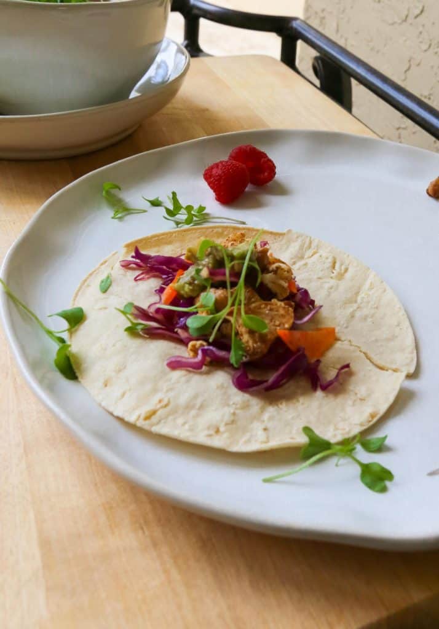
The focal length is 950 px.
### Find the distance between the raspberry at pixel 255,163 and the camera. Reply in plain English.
Roughly 53.3 centimeters from the viewpoint.

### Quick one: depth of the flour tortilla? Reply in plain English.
Estimated at 38.8 centimeters.

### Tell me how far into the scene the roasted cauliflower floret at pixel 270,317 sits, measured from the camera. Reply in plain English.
40.4 centimeters from the camera.

